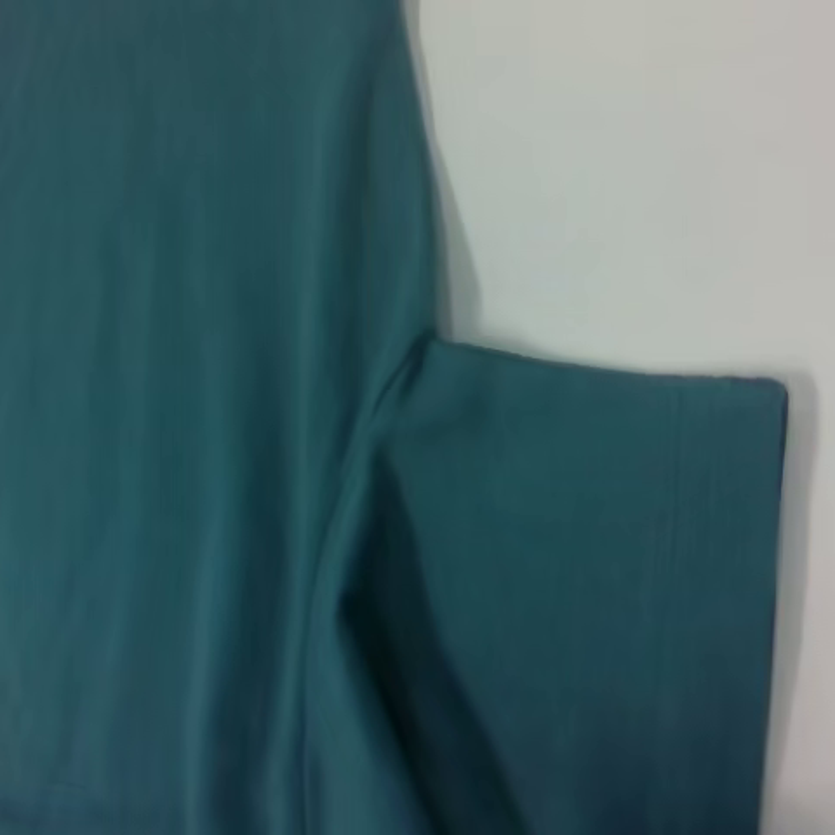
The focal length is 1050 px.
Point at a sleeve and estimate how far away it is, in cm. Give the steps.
Location: (545, 607)
Endpoints: (318, 583), (773, 610)
Size in the image = sqrt((773 - 318)**2 + (610 - 583)**2) = 456 px
Physical size ~ 9.9 cm
Depth = focal length * physical size / size in the image = 1050 * 9.9 / 456 = 22.8 cm
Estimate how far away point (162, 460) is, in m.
0.292
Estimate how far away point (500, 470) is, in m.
0.237
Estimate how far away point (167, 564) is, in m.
0.279
